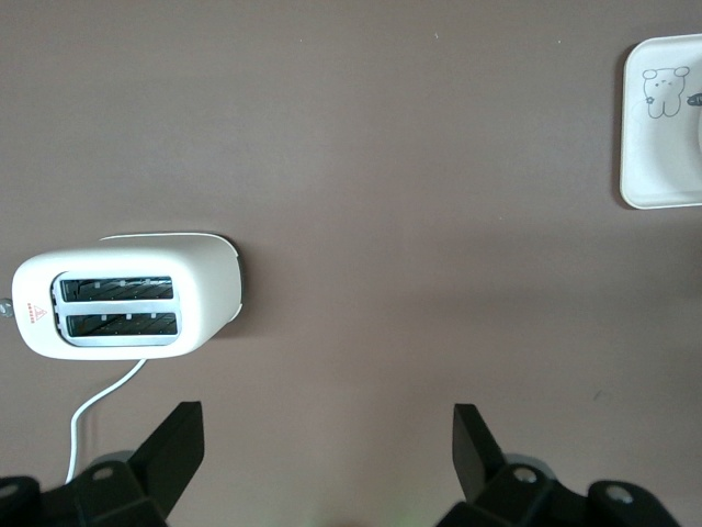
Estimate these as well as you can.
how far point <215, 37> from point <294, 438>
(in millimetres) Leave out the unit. 597
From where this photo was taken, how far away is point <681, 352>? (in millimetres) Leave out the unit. 630
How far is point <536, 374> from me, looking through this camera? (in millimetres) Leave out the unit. 642
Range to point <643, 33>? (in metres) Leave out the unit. 0.556
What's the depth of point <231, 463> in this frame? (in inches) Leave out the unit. 26.9
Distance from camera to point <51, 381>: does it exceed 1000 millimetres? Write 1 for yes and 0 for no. 0
